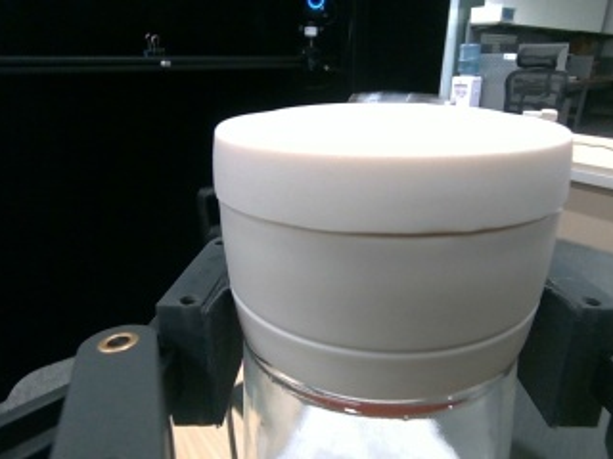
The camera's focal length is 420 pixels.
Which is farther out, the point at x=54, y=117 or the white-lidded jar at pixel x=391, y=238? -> point at x=54, y=117
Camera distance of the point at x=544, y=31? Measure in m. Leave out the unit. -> 5.064
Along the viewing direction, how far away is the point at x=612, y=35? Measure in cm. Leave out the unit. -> 479.3
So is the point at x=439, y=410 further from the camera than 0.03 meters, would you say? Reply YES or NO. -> YES
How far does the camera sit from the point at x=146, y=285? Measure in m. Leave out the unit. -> 1.476
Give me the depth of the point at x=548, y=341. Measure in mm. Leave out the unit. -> 79
